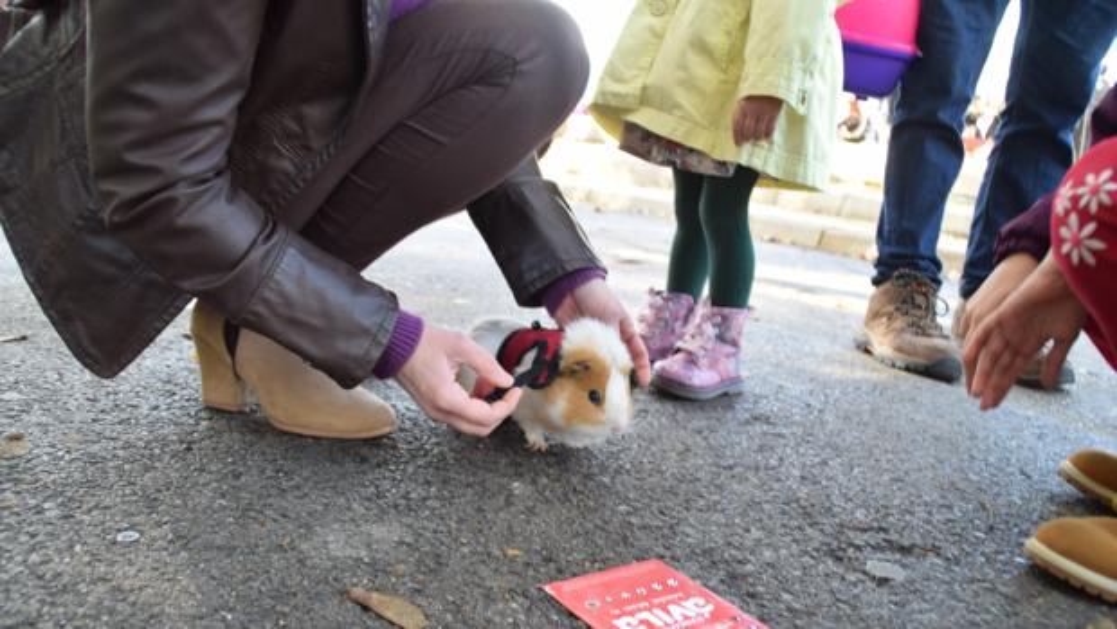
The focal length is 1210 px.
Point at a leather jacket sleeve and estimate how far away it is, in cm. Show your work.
Position in the image: (532, 233)
Edges: (507, 179), (553, 280)
Apparent span = sqrt((553 - 507)^2 + (280 - 179)^2) = 111 px
Real span: about 12.9 cm
Depth = focal length * real span / apparent span = 1210 * 12.9 / 111 = 140.6 cm
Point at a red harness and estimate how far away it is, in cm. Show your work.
Position in the image: (539, 363)
Edges: (483, 397), (561, 330)
Apparent span = sqrt((561 - 483)^2 + (397 - 330)^2) = 103 px
Real span: about 11.3 cm
Depth = focal length * real span / apparent span = 1210 * 11.3 / 103 = 132.7 cm
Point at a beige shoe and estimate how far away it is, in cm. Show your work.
Position in the image: (281, 386)
Edges: (195, 345), (388, 433)
Apparent span = sqrt((388 - 195)^2 + (433 - 345)^2) = 212 px
Real span: about 23.2 cm
Depth = focal length * real span / apparent span = 1210 * 23.2 / 212 = 132.4 cm
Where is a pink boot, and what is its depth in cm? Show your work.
Position in the image: (705, 355)
Edges: (678, 395), (737, 309)
Apparent span = sqrt((737 - 678)^2 + (395 - 309)^2) = 104 px
Real span: about 14.5 cm
Depth = focal length * real span / apparent span = 1210 * 14.5 / 104 = 168.7 cm
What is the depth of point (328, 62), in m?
1.110
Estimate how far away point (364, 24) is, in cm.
108.6
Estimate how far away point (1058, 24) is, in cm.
191.7
